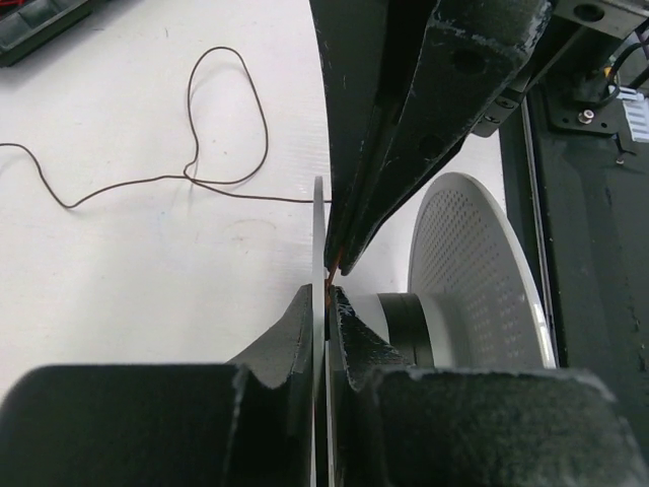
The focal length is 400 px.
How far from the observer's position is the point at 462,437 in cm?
3.0

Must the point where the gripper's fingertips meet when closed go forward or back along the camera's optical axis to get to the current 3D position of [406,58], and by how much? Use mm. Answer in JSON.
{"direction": "back", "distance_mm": 50}

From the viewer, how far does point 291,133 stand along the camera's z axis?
1.216ft

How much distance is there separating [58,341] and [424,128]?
30.2 centimetres

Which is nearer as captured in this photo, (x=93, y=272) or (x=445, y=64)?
(x=445, y=64)

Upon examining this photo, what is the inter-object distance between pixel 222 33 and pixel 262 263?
25.7 centimetres

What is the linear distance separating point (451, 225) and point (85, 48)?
40.4 cm

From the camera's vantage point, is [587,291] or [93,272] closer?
[93,272]

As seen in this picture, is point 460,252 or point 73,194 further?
point 73,194

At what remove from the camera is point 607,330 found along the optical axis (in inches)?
12.71

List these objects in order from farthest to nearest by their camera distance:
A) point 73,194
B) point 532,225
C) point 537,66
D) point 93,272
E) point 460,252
point 532,225 > point 73,194 > point 93,272 > point 460,252 > point 537,66

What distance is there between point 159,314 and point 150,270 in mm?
37

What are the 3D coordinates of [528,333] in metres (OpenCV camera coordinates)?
(0.064, 0.026, 0.125)

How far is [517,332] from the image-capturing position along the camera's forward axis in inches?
5.20

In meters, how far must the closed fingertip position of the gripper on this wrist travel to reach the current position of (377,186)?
0.05

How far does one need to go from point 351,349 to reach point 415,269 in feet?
0.54

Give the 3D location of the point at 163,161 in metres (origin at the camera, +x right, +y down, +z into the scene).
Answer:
(-0.143, -0.077, 0.349)

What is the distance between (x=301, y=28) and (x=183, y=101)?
152mm

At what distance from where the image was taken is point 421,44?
95mm

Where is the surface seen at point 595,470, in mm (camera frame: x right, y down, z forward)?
(20, 16, 29)

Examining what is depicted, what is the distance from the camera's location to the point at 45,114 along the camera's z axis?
1.169 ft

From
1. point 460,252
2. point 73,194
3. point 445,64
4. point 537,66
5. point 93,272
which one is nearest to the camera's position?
point 445,64

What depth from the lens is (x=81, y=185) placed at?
0.33 meters

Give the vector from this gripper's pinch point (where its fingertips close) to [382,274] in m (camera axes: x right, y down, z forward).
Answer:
(0.047, 0.003, 0.177)

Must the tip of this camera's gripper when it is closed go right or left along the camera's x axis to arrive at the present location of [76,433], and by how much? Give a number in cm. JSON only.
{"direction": "left", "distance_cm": 1.8}

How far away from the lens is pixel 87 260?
1.020 feet

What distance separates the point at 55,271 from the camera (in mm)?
305
